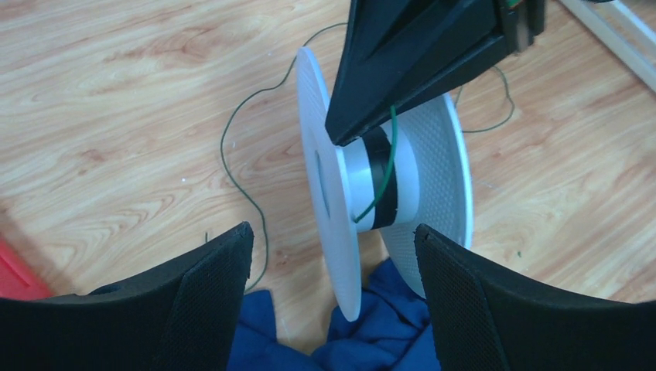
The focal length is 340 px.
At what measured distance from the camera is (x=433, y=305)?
0.12 metres

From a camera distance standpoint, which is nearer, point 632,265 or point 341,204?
point 341,204

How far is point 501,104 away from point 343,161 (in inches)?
13.46

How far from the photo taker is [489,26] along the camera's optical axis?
0.395ft

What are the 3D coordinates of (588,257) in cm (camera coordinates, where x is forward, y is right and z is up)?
(36.5, 28.2, -7.6)

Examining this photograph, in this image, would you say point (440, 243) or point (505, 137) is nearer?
point (440, 243)

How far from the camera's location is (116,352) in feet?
0.19

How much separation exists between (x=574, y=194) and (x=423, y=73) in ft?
1.19

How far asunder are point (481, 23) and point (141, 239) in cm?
33.8

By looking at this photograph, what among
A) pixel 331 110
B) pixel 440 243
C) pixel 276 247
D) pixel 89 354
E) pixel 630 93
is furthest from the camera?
pixel 630 93

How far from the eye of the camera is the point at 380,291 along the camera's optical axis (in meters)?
0.29

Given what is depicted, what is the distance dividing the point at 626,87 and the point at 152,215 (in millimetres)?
609

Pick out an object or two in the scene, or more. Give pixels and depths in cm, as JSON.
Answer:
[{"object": "white perforated round spool", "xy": [442, 165], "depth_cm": 19.3}]

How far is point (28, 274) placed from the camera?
0.918ft

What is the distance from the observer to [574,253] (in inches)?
14.37

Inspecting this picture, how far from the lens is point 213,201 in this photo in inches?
13.61

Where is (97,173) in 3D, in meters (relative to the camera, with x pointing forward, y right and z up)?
(0.342, -0.246, 0.016)

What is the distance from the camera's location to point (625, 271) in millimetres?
364
